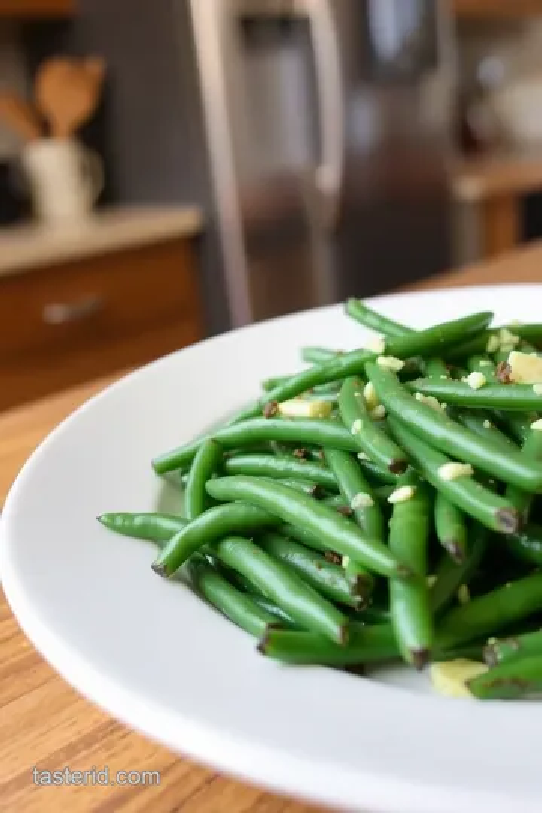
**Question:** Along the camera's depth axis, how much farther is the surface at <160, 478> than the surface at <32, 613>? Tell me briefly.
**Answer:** Just about 186 mm.

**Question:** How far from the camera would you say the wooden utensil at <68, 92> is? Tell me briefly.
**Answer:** It's roughly 1982 mm from the lens.

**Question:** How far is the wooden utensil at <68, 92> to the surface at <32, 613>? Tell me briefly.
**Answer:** Roughly 1405 mm in a straight line.

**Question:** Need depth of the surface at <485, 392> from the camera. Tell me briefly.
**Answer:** It's roughly 764 mm from the lens.

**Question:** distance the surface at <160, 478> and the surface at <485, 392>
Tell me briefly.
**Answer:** I get 213 mm.

